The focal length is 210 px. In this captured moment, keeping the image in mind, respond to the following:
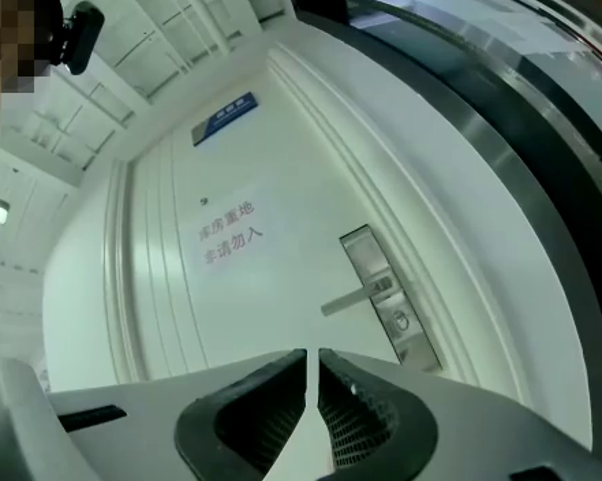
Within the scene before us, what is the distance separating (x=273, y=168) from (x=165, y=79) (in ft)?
4.224

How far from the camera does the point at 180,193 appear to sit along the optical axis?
2.109 feet

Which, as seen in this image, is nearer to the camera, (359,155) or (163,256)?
(359,155)

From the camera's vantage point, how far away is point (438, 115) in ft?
1.378

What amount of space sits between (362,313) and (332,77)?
2.277 ft

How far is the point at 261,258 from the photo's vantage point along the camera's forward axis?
0.479 metres

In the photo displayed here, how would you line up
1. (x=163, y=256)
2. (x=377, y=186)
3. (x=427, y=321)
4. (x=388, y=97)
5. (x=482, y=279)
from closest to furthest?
1. (x=482, y=279)
2. (x=427, y=321)
3. (x=377, y=186)
4. (x=388, y=97)
5. (x=163, y=256)

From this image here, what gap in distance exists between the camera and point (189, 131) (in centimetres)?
75.0

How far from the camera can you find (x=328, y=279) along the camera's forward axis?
0.421m

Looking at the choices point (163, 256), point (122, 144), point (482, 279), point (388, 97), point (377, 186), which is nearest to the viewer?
point (482, 279)

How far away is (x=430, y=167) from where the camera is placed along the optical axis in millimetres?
386

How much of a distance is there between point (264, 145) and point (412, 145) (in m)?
0.409

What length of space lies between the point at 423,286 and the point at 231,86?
101.9cm

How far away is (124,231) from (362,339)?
0.907m

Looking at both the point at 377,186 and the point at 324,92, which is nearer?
the point at 377,186

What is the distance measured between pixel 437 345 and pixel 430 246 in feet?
0.592

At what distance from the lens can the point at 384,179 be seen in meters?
0.401

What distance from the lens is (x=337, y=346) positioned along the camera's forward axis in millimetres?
374

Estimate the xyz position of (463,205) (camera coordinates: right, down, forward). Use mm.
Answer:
(319, -71, 343)

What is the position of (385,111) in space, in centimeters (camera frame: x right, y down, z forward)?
(21.8, -33.6, 46.6)

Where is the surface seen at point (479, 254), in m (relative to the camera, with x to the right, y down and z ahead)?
(0.326, 0.023, 0.306)

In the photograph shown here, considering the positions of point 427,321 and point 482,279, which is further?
point 427,321

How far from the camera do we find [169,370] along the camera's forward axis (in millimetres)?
463
